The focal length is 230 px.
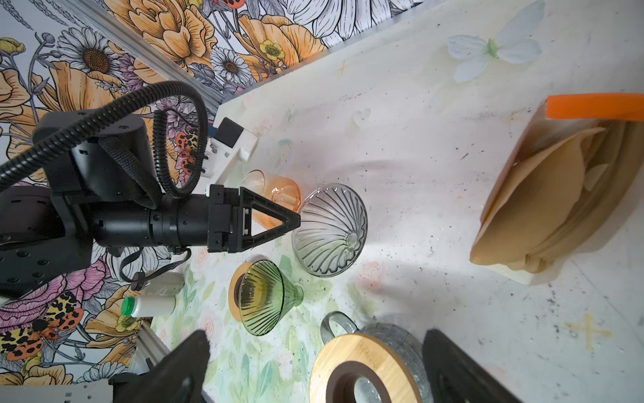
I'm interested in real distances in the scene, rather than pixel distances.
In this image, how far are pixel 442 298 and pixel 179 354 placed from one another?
0.884 ft

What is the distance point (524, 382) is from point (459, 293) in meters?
0.082

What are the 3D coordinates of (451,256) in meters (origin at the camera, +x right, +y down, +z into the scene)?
(0.159, 0.048, 0.265)

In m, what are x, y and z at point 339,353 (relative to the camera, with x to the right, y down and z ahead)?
(0.021, 0.117, 0.202)

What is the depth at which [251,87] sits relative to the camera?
2.343 feet

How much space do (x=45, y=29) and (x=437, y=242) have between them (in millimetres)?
935

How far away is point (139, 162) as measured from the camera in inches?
7.62

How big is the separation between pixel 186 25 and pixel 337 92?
1.468 feet

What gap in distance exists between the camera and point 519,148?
163 millimetres

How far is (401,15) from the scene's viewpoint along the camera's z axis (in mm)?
427

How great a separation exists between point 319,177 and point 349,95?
0.161 meters

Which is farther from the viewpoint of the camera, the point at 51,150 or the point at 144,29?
the point at 144,29

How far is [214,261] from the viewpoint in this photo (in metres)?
0.559

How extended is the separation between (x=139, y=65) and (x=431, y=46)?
792 mm

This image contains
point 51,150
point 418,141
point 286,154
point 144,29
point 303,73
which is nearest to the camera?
point 51,150

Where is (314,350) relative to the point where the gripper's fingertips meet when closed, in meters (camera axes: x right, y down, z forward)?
(-0.001, 0.142, 0.243)

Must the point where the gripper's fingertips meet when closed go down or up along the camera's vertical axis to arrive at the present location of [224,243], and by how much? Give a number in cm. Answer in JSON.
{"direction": "up", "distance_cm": 2.1}

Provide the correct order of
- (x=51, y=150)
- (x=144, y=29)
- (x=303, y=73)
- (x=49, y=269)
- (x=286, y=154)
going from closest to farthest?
(x=51, y=150) < (x=49, y=269) < (x=286, y=154) < (x=303, y=73) < (x=144, y=29)

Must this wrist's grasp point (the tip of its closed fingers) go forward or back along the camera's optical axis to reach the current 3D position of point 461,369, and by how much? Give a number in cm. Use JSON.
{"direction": "back", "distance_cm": 2.6}

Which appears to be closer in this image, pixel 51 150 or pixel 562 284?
pixel 51 150

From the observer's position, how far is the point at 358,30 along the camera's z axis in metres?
0.483

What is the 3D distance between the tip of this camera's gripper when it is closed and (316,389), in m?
0.151

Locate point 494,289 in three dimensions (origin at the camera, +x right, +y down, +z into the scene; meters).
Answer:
(0.186, 0.075, 0.235)

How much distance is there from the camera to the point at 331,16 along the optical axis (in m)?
0.470

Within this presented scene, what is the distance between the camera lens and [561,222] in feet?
0.546

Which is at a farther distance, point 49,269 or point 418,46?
point 418,46

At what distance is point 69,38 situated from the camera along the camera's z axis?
1.843 feet
